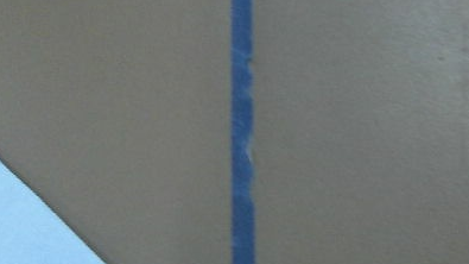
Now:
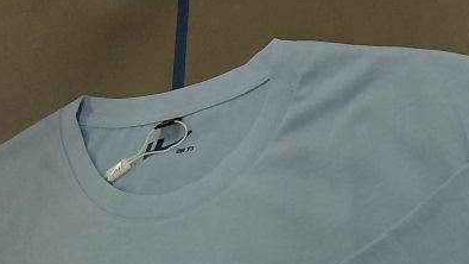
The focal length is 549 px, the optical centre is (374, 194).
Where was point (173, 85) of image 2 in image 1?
out of view
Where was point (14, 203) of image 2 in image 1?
out of view
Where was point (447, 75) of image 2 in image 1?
out of view
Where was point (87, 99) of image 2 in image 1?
out of view
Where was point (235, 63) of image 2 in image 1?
out of view
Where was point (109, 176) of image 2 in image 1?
out of view
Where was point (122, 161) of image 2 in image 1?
out of view
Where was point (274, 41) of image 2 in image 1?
out of view
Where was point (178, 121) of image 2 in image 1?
out of view
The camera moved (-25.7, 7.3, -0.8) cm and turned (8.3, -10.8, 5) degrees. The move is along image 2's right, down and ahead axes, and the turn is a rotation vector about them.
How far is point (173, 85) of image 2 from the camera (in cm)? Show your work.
Same point in image 1: out of view, so can't triangulate
Depth ≈ 40.1 cm
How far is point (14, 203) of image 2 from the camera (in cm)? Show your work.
Same point in image 1: out of view, so can't triangulate
Depth ≈ 40.8 cm
